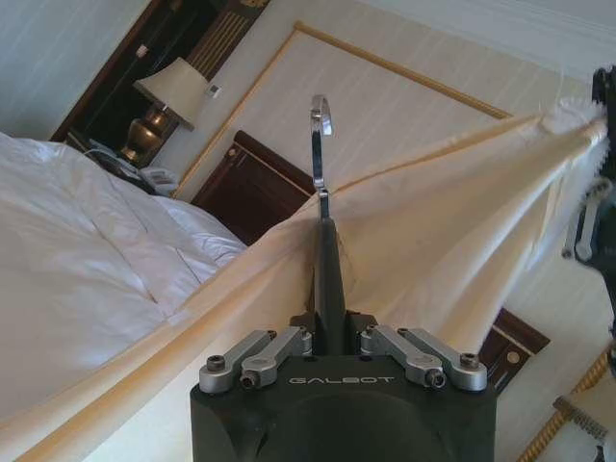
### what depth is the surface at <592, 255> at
24.4 centimetres.

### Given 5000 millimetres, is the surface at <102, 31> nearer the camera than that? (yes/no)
Yes.

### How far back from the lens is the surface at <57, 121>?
322.1 centimetres.

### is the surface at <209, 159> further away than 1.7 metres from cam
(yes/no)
Yes.

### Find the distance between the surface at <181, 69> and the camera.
234.9 centimetres.

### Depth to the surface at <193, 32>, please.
338.8 centimetres.

